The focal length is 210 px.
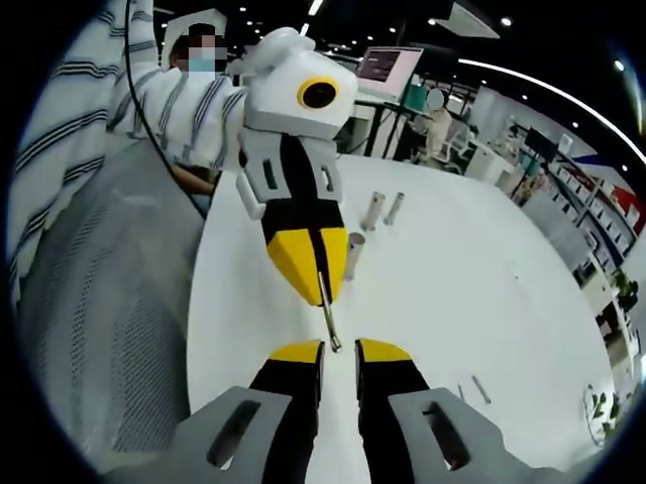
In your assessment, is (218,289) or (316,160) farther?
(218,289)

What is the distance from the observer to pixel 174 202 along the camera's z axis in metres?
0.230

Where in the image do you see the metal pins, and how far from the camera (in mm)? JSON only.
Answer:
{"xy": [373, 211], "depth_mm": 315}

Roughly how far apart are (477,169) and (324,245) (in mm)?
3486

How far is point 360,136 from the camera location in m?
2.016

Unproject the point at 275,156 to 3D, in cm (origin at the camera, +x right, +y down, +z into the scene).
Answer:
(-4.0, -6.1, 13.3)

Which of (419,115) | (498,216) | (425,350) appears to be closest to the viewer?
(425,350)

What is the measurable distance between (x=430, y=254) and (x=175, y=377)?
39.8 centimetres

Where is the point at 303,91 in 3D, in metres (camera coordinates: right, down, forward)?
(-0.019, -0.097, 0.107)

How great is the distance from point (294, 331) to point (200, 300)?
111mm

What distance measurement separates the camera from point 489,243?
16.08 inches

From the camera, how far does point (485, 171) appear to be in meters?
2.458

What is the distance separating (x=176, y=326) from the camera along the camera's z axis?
0.183m

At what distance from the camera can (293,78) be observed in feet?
0.326

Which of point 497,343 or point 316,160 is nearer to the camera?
point 316,160

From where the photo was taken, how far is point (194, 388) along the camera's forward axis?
0.134 m

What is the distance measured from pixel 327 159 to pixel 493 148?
17.190ft

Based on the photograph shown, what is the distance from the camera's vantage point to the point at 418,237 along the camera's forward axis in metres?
0.359
